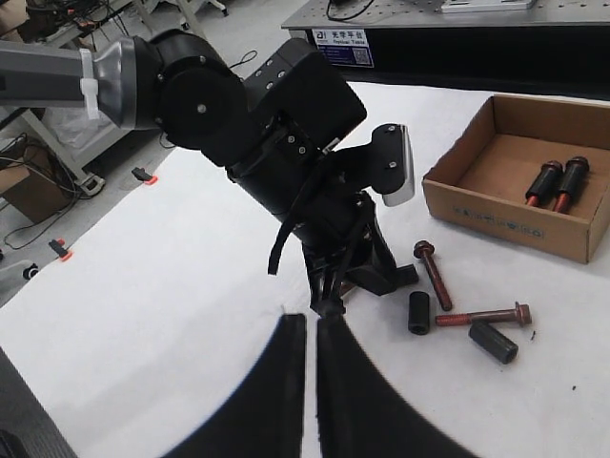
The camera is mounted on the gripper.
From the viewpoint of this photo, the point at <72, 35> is 223.6 centimeters away.
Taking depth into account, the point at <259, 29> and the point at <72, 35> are 137.1 centimeters apart.
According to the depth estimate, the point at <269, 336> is 45.0 centimeters from the camera.
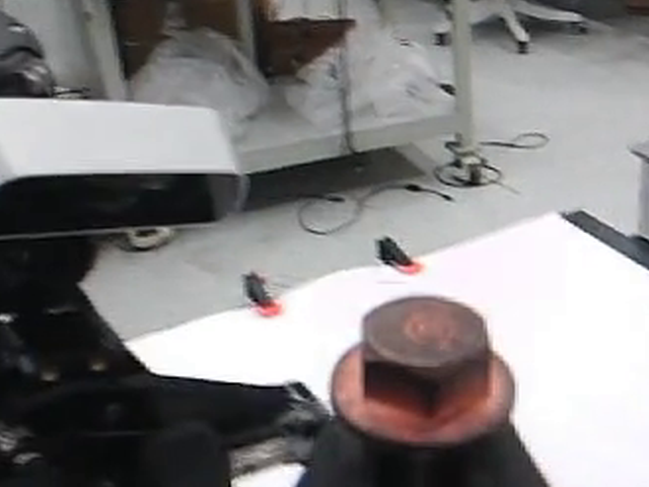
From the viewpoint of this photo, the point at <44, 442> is 20.2 centimeters away.
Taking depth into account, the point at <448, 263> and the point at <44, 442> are 65.4 centimeters apart.
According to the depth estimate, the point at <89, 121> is 20.4 centimeters from the camera.
